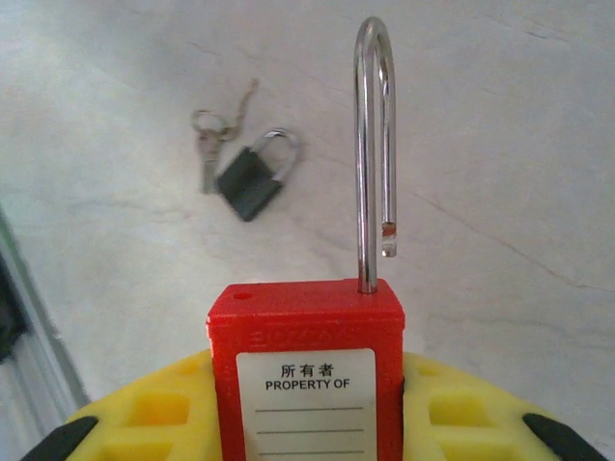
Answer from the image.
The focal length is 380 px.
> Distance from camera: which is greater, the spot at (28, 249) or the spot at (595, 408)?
The spot at (28, 249).
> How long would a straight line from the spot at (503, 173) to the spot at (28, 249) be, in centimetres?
35.2 centimetres.
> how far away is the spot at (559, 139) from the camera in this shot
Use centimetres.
15.0 centimetres.
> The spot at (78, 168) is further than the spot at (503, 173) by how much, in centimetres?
13.0 centimetres.
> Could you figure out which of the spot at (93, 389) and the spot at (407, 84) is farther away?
The spot at (93, 389).
